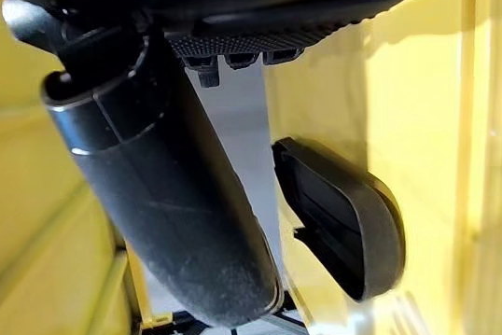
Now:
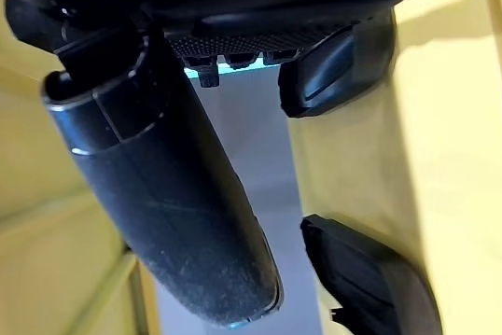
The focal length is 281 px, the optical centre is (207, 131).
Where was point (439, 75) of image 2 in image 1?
out of view
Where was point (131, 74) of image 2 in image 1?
on the gripper
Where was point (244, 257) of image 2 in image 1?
on the gripper
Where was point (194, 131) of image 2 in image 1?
on the gripper
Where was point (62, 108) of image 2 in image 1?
on the gripper
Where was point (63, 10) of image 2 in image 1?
on the gripper
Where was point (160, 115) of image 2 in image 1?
on the gripper
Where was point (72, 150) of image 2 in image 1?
on the gripper
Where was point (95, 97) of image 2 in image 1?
on the gripper
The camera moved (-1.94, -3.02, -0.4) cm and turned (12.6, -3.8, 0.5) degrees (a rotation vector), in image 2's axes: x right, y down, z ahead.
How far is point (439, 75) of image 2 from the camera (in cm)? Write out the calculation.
In image 1: out of view, so can't triangulate
Depth by eye ≈ 22.7 cm
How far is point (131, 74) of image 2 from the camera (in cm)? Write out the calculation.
In image 1: it moves with the camera, so can't triangulate
Depth by eye ≈ 5.1 cm
